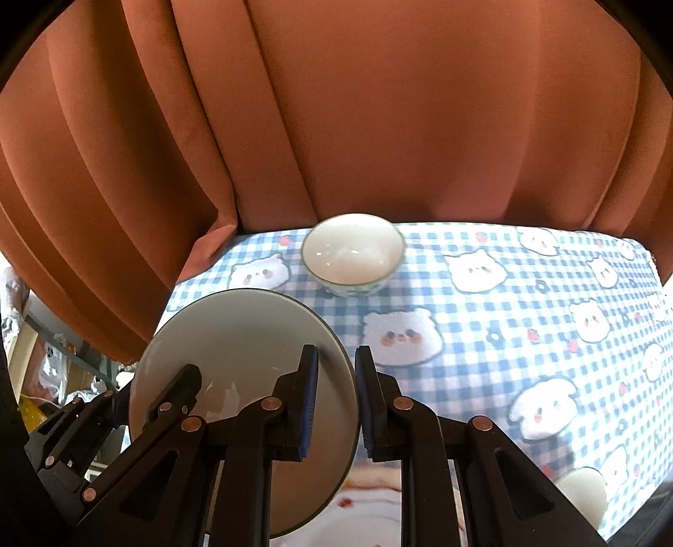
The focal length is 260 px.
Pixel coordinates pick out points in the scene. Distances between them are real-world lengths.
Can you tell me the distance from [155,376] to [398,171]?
1.236ft

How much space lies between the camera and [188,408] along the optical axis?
0.110 m

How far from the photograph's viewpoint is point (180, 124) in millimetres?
234

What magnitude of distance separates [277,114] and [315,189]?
13.9 centimetres

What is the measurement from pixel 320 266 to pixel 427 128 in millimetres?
241

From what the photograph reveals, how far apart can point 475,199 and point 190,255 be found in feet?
1.665

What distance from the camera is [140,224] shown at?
1.181 feet

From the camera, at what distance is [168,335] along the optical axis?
0.119m

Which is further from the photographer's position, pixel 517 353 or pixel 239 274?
pixel 239 274

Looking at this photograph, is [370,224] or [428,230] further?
[428,230]

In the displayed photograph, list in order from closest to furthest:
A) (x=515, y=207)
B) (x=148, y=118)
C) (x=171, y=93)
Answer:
(x=171, y=93) → (x=148, y=118) → (x=515, y=207)

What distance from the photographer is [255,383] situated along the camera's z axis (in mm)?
138

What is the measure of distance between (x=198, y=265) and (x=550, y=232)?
2.181ft

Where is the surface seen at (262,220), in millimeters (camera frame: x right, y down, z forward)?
(-124, -116, 422)

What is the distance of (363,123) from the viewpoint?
0.286 m

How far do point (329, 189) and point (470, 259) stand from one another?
0.245m

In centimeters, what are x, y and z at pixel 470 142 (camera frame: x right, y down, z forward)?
(19.4, -20.9, 28.9)

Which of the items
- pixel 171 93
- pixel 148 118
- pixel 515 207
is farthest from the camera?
pixel 515 207

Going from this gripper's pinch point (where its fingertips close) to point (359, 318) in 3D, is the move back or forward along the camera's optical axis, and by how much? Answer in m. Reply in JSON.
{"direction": "forward", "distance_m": 0.197}

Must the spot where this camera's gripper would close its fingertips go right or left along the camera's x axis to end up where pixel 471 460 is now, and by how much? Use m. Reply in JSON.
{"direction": "right", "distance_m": 0.039}

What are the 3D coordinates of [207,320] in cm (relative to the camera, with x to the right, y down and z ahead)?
(-6.8, 1.7, 12.7)

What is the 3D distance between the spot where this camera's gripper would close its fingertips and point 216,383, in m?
0.075

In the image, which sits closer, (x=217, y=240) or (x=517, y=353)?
(x=517, y=353)

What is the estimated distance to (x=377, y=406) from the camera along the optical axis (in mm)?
76

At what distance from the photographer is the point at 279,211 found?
407mm

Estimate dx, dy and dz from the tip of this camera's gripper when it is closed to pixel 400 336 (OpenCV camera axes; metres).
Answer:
(0.079, 0.022, 0.174)

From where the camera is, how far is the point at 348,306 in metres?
0.339
